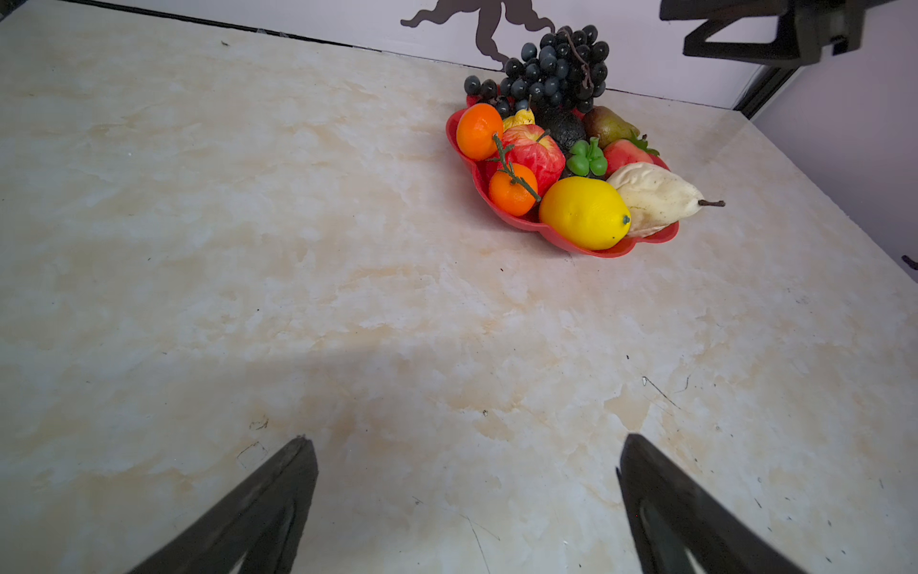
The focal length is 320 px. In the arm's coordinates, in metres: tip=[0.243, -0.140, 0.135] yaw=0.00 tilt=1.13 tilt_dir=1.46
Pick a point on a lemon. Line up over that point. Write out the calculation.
Lemon: pixel (584, 213)
Going straight down, the gripper lands at: (418, 497)
Gap right in the image ≈ 0.115 m
Gap up in the image ≈ 0.180 m
Image right, in the arm's axes = (cos(yaw), sin(yaw)) = (cos(0.00), sin(0.00)) = (1.000, 0.000)
Image up, in the arm's axes = (-sin(yaw), cos(yaw)) = (0.000, 1.000)
Move = gap right · image right + gap up · image up = 0.115 · (1.000, 0.000) + 0.180 · (0.000, 1.000) = (0.115, 0.180) m
New position = tip + move = (0.243, -0.140) + (0.115, 0.180) = (0.358, 0.040) m
Distance to move = √(0.115² + 0.180²) = 0.214 m
Lined up already (within 0.02 m)? 0.214 ≥ 0.02, so no
